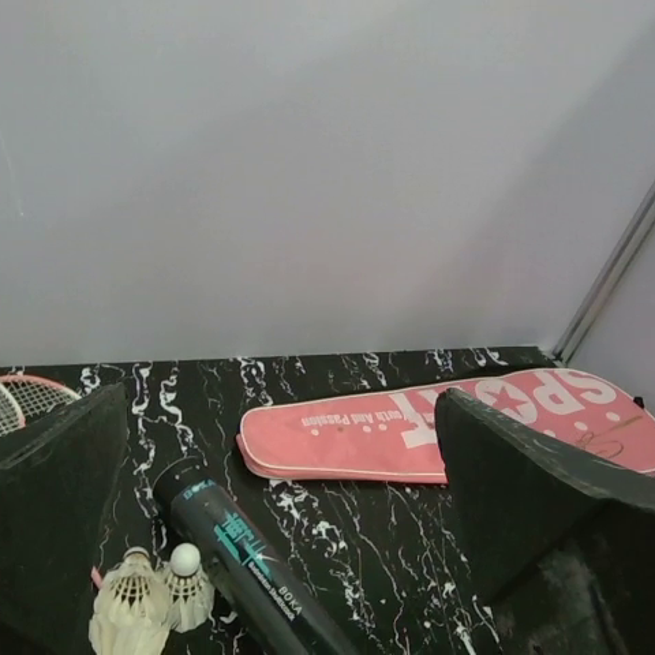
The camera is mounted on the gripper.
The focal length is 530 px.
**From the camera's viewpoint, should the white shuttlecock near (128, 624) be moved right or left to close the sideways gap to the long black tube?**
Right.

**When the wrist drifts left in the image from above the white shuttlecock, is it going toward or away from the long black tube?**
Away from.

